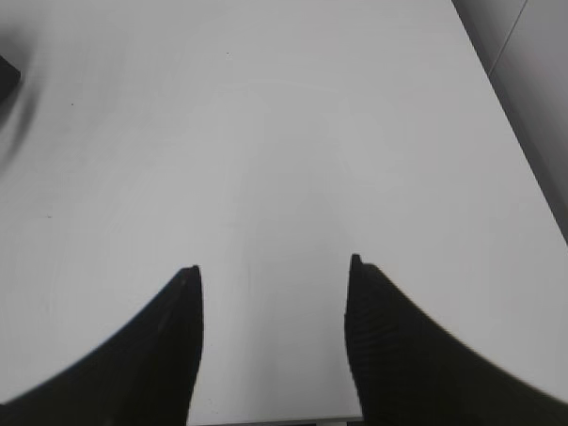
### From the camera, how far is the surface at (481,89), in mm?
Maybe 484 millimeters.

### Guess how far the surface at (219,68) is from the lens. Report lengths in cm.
About 49.6 centimeters.

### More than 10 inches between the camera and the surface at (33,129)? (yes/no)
yes

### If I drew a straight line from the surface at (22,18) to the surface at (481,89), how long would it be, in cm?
Around 51.8 centimeters, point to point.

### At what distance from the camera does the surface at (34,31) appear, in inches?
Approximately 20.2 inches.

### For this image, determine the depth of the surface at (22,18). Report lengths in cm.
Estimated at 52.6 centimeters.

